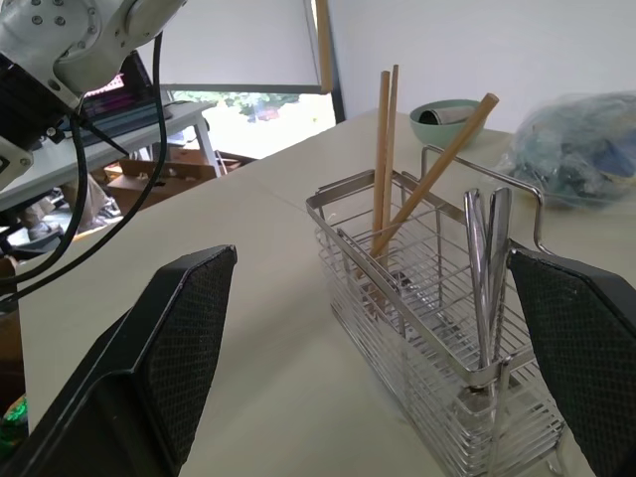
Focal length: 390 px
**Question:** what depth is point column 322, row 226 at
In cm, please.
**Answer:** The depth is 32.6 centimeters.

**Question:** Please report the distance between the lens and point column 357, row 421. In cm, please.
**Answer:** The depth is 31.2 centimeters.

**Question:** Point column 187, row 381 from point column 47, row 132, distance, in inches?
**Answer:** It comes to 9.8 inches.

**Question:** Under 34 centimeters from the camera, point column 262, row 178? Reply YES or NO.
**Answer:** NO.

